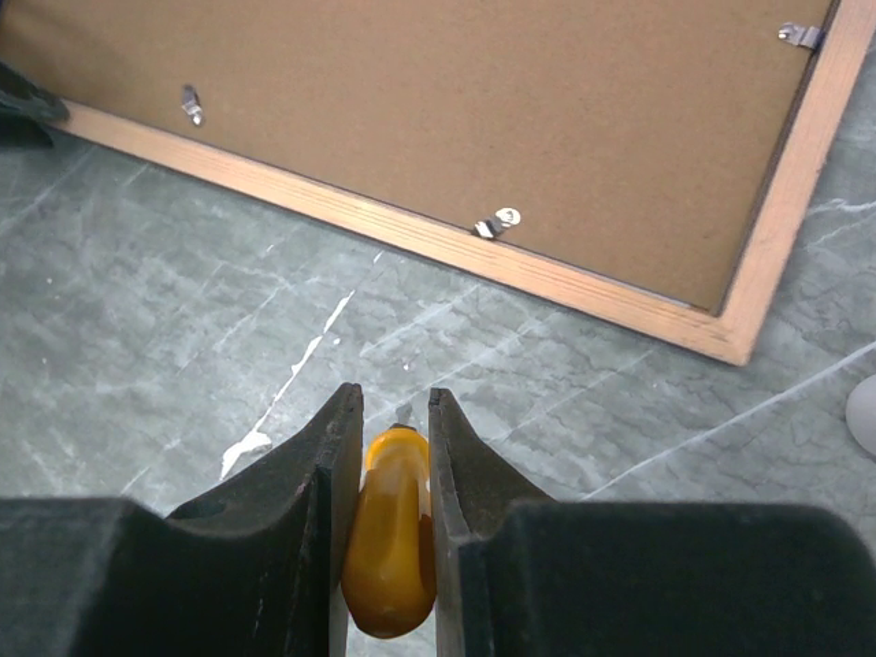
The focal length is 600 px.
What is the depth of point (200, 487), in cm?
29.9
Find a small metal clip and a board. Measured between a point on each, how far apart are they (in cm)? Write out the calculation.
Small metal clip: pixel (798, 34), depth ~ 23.6 cm
Board: pixel (628, 119), depth ~ 24.9 cm
Gap across the image ~ 7.1 cm
Depth gap = 24.9 - 23.6 = 1.3 cm
Distance = sqrt(gap across the image**2 + depth gap**2) = sqrt(7.1**2 + 1.3**2) = 7.2 cm
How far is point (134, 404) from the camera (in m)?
0.310
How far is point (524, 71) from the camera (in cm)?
26.0
